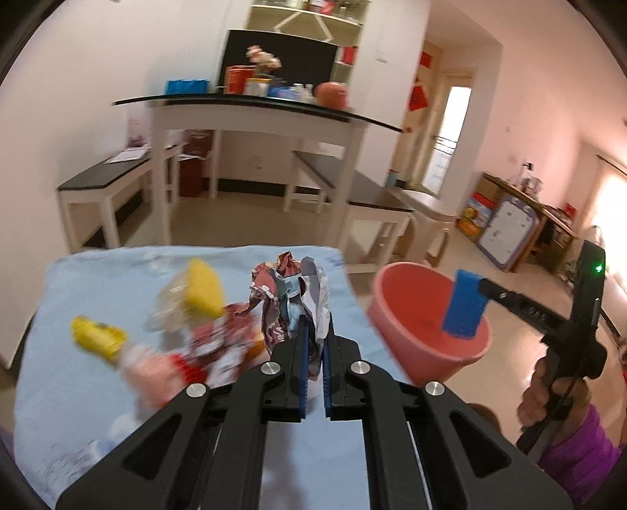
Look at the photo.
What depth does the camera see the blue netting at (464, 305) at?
approx. 9.8 inches
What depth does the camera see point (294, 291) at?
approx. 4.6 inches
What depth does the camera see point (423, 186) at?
approx. 123.4 inches
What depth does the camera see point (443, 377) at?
approx. 10.9 inches
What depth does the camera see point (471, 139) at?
approx. 78.8 inches
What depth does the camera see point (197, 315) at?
approx. 10.8 inches
